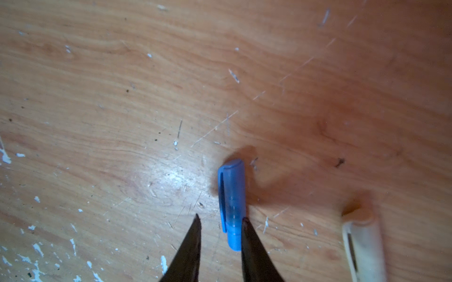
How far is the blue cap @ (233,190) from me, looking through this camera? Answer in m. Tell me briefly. The estimated depth of the blue cap @ (233,190) from the camera is 0.093 meters.
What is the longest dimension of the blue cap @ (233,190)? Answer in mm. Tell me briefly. In the real world, the longest dimension of the blue cap @ (233,190) is about 57 millimeters.
